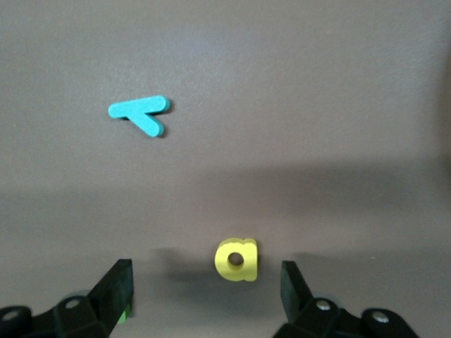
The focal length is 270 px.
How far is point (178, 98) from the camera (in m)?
0.160
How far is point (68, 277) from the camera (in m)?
0.184
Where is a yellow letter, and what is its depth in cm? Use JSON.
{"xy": [244, 271], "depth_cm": 16.1}
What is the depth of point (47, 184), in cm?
17.7
